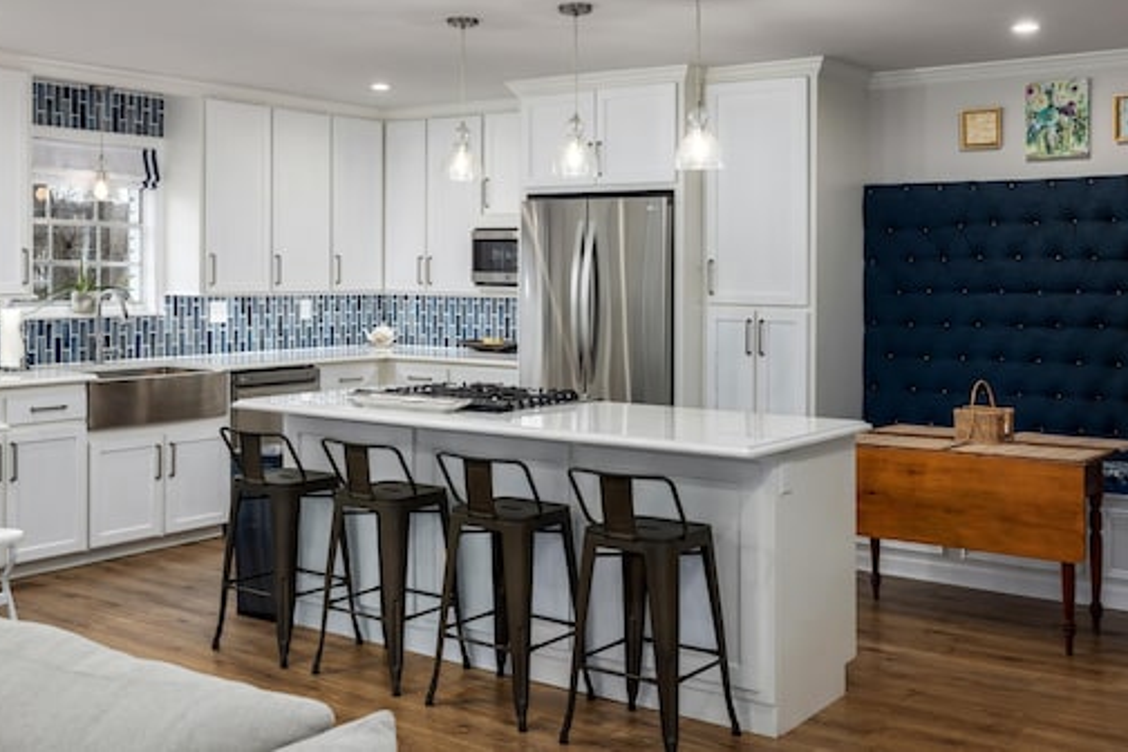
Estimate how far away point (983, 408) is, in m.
5.271
